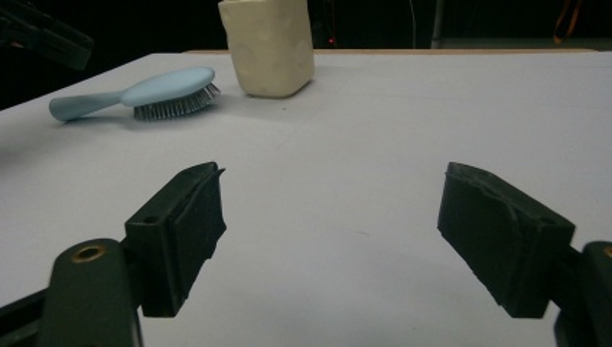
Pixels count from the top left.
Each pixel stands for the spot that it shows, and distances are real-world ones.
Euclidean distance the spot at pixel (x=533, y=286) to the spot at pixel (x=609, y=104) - 298 mm
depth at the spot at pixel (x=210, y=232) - 91 mm
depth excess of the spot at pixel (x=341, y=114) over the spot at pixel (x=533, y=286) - 252 mm
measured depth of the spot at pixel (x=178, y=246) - 70 mm
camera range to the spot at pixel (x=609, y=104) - 264 mm
